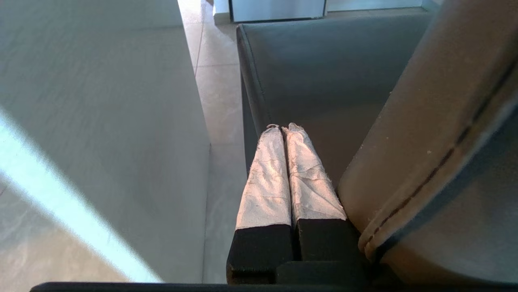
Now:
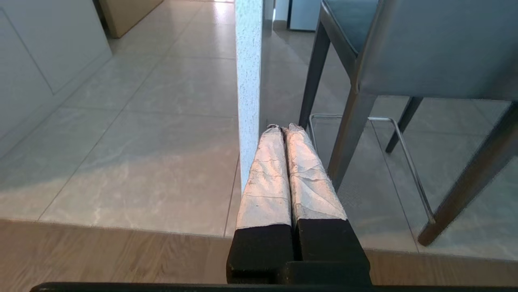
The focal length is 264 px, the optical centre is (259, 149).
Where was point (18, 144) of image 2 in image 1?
out of view
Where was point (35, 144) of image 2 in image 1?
out of view
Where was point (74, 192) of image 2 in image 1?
out of view
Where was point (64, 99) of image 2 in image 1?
out of view
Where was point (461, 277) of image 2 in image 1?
out of view
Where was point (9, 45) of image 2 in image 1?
out of view
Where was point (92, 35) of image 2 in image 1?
out of view
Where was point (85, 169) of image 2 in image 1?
out of view
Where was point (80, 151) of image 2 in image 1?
out of view
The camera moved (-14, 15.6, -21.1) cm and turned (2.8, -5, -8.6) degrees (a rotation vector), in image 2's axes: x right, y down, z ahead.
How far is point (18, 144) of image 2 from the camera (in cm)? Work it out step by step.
In image 1: out of view, so can't triangulate
Depth ≈ 110.9 cm
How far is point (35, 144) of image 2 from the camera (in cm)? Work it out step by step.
In image 1: out of view, so can't triangulate
Depth ≈ 111.6 cm
